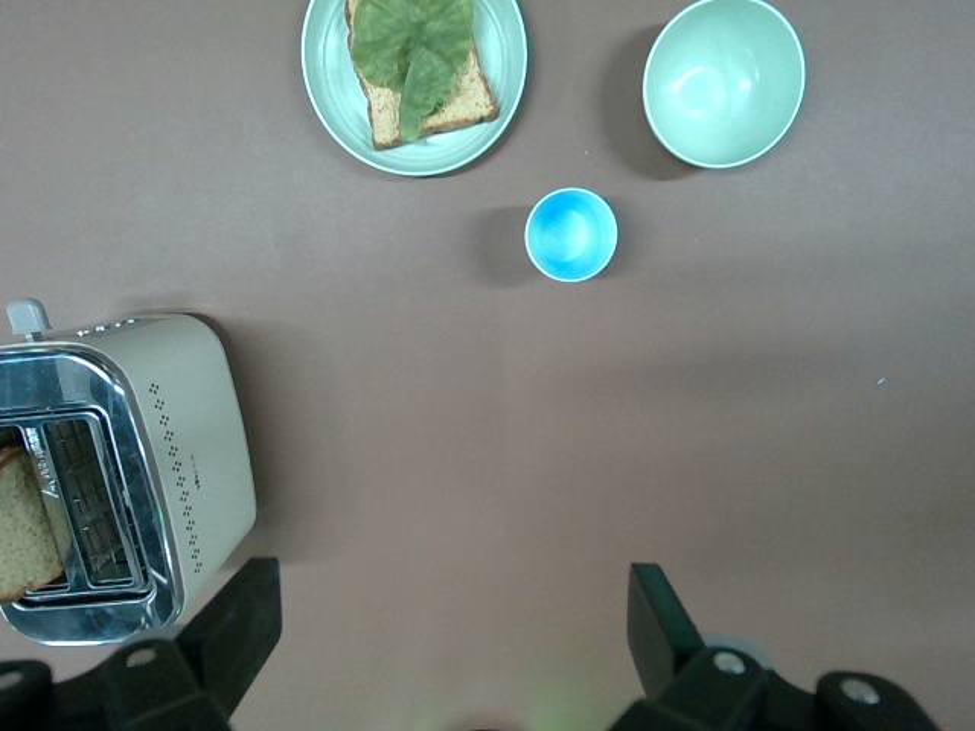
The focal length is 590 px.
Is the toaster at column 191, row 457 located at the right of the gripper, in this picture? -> No
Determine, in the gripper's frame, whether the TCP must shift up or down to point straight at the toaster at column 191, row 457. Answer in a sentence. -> In the gripper frame, pointing straight at the toaster at column 191, row 457 requires the gripper to move down.
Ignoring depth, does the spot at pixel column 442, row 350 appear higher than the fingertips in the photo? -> Yes.
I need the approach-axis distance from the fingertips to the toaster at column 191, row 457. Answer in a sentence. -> In the pointing direction, the distance still to close between the jaws and the toaster at column 191, row 457 is 12.9 in.
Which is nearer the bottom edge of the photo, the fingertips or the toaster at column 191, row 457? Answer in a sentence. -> The fingertips are nearer the bottom of the photo than the toaster at column 191, row 457.
